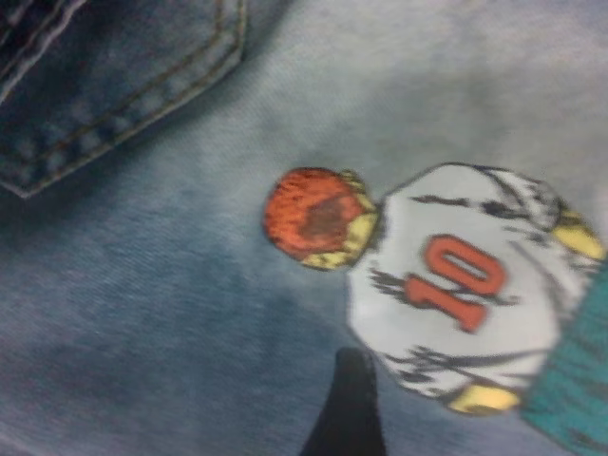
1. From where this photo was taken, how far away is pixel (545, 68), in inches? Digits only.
5.9
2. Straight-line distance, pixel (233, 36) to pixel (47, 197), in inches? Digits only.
2.4
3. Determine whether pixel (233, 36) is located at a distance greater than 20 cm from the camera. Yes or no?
No
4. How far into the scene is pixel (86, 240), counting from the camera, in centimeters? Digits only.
14.8
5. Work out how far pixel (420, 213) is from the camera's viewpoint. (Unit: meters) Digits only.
0.150
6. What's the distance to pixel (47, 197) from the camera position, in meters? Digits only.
0.148
